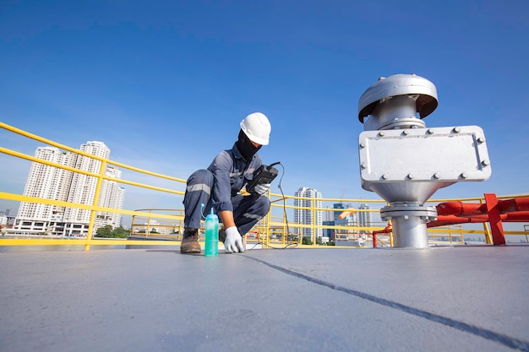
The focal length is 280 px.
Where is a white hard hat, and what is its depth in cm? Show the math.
Position in the image: (257, 127)
Endpoints: (248, 115), (267, 144)
Size in pixels = sqrt((267 - 248)^2 + (144 - 115)^2) = 35 px
Real size ≈ 24.1 cm
Depth = focal length * real size / size in pixels = 280 * 24.1 / 35 = 192.8 cm
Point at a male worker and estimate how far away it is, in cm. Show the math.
Position in the image: (229, 188)
Endpoints: (199, 252), (263, 114)
Size in pixels = sqrt((263 - 199)^2 + (252 - 114)^2) = 152 px
Real size ≈ 104.4 cm
Depth = focal length * real size / size in pixels = 280 * 104.4 / 152 = 192.3 cm
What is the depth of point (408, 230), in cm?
153.2
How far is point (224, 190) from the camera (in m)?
1.737
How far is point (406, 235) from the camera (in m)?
1.536
